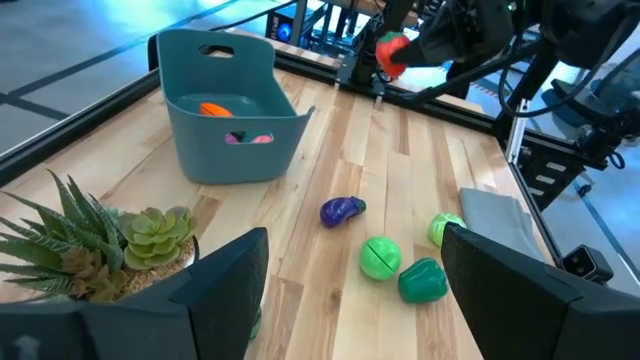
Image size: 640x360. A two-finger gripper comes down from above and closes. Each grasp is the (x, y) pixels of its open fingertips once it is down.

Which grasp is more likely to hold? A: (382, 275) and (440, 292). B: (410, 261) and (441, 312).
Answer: B

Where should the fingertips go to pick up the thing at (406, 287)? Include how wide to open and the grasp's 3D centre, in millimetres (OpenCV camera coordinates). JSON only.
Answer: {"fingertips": [[405, 259], [433, 317]], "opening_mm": 78, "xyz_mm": [114, 123, 386]}

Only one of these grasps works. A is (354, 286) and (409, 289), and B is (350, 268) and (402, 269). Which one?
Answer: B

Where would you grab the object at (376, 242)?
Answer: [[351, 257], [400, 271]]

